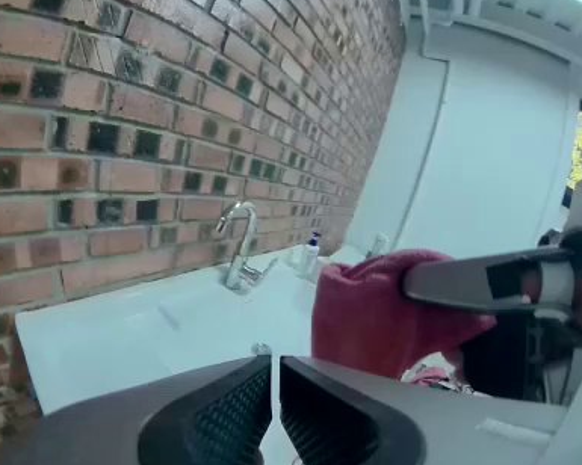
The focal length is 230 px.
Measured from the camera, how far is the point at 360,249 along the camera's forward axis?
176.2cm

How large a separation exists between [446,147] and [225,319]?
1.761 meters

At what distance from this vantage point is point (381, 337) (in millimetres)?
140

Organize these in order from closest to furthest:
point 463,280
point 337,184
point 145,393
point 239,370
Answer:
point 145,393
point 239,370
point 463,280
point 337,184

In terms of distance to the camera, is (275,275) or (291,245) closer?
(275,275)

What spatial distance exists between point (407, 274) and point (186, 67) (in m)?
0.461

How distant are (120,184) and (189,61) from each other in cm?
25.4

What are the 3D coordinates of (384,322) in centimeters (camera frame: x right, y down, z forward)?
(6.2, 5.8, 13.9)

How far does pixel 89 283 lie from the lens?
320mm

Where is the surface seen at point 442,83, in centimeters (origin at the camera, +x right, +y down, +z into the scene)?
(111.5, -110.0, 138.3)

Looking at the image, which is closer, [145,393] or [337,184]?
[145,393]

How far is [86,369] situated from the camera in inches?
9.32

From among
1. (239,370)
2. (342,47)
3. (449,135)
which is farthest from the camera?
(449,135)

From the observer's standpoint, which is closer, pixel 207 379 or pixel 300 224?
pixel 207 379

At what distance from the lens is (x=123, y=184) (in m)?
0.329

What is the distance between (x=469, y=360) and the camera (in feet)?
0.393

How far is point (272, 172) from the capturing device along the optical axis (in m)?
0.690

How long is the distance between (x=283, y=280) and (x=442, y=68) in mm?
1901

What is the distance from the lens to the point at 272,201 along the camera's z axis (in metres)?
0.751

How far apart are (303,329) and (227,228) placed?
0.360 meters

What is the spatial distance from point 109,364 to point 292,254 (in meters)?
0.771

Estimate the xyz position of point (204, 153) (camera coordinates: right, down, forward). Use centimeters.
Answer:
(-18.0, -17.2, 45.4)

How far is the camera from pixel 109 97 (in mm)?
256
